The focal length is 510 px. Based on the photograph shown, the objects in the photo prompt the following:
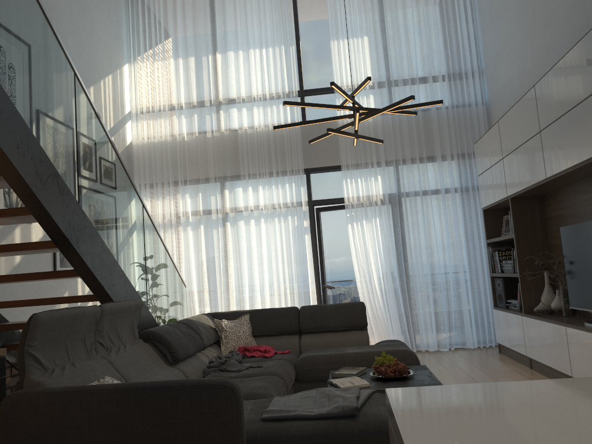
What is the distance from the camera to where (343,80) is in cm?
673

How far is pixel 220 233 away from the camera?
674 cm

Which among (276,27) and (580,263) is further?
(276,27)

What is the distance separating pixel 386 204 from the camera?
6.53 meters

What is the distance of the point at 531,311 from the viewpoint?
16.4 feet

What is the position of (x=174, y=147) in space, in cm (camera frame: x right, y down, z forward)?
(-166, -103, 702)

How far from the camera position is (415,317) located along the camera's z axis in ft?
21.3

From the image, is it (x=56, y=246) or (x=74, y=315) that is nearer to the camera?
(x=74, y=315)

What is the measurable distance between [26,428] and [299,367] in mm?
2290

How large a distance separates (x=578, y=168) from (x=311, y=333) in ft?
8.75

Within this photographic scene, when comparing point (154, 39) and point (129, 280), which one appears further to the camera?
point (154, 39)

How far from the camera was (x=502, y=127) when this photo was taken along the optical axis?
5103mm

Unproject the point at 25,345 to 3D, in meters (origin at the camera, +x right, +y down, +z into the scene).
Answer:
(-1.24, 0.57, 2.35)

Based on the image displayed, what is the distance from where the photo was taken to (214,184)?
693cm

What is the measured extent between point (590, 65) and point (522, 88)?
7.25 feet

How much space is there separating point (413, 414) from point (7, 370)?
4.34m

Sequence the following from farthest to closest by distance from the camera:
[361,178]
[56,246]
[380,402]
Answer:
[361,178], [56,246], [380,402]

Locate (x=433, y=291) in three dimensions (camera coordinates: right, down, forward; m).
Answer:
(1.74, 0.88, 6.48)

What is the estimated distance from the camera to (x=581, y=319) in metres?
4.20

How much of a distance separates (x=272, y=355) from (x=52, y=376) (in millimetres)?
2132

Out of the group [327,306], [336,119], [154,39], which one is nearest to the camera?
[336,119]

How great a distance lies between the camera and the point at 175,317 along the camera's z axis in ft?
15.9

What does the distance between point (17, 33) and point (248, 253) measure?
428cm
